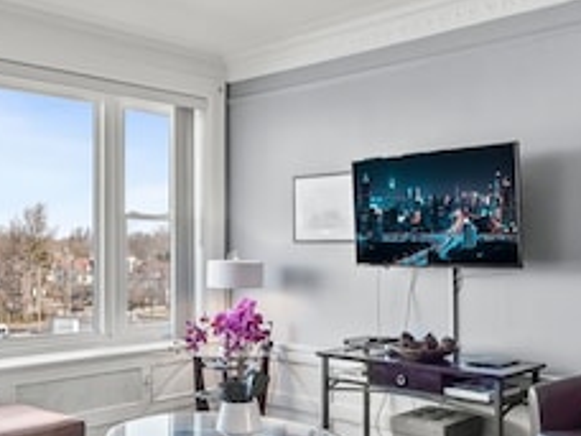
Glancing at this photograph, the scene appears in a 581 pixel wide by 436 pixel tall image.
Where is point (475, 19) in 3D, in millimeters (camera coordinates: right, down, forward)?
(1044, -1108, 4305)

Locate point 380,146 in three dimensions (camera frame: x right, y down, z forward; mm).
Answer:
(579, -442, 4828)

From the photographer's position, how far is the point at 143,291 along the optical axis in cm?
552

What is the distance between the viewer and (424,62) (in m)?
4.59

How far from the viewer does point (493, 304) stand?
13.7ft

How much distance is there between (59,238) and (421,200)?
236 centimetres

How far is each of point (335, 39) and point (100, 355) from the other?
255cm

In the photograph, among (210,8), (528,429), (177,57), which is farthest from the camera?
(177,57)

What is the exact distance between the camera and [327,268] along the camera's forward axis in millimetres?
5133

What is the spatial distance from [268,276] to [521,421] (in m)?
2.19

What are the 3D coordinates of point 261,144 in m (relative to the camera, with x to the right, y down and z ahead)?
(-0.20, -0.53, 5.63)

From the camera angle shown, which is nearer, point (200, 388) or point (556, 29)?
point (556, 29)

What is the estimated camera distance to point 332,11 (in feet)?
15.6

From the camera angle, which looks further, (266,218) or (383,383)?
(266,218)

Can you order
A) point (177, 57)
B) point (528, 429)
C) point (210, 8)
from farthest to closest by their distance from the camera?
1. point (177, 57)
2. point (210, 8)
3. point (528, 429)

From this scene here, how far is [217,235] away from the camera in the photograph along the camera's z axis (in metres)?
5.81

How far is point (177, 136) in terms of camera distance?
574cm

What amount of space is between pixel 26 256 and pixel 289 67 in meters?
2.13

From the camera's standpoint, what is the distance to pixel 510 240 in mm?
3896

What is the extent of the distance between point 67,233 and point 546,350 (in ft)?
10.1

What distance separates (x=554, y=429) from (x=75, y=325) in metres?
3.19

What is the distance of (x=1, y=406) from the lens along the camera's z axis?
4.37 meters
